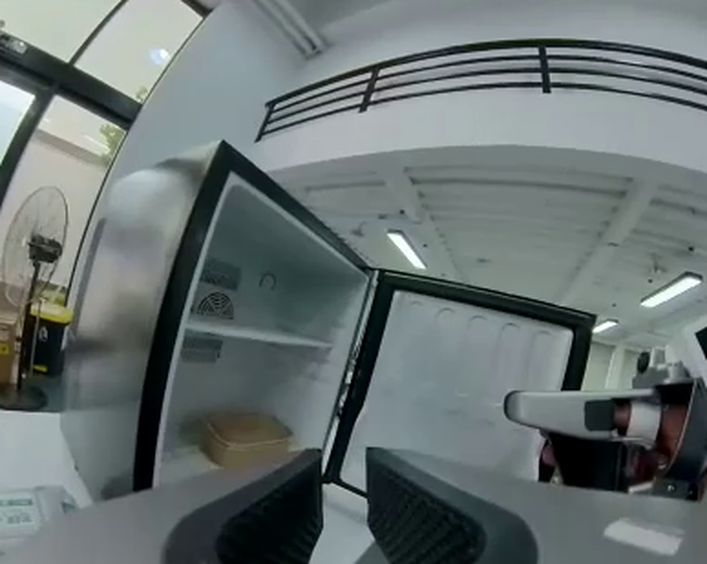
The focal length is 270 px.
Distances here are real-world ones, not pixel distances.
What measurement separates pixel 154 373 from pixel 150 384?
0.035 feet

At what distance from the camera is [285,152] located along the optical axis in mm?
2588

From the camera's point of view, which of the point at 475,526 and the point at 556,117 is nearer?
the point at 475,526

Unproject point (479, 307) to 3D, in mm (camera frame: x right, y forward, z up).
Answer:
(229, 478, -43)

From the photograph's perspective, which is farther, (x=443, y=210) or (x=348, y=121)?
(x=443, y=210)

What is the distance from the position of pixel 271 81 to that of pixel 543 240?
3.82 meters

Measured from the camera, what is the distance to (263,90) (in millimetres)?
3180

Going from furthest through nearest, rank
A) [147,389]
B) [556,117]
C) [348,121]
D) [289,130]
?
[289,130] → [348,121] → [556,117] → [147,389]

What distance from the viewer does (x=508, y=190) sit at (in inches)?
87.38

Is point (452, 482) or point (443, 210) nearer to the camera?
point (452, 482)

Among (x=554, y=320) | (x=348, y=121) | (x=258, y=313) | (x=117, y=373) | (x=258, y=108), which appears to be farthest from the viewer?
(x=258, y=108)

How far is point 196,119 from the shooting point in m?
2.58

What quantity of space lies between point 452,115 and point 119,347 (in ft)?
7.36

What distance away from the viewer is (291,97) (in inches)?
122.07

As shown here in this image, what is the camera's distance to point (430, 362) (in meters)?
0.48

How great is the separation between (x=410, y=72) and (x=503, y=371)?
273.3 cm

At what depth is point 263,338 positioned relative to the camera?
1.230 feet

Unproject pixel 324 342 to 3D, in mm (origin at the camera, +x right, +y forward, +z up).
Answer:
(-59, 543, -121)

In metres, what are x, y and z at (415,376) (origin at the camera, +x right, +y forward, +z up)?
(0.115, 0.482, -0.173)

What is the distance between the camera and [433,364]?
478mm

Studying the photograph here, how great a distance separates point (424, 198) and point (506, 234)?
1.02 meters

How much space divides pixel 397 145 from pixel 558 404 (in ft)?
6.85

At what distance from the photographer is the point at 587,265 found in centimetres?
274.4
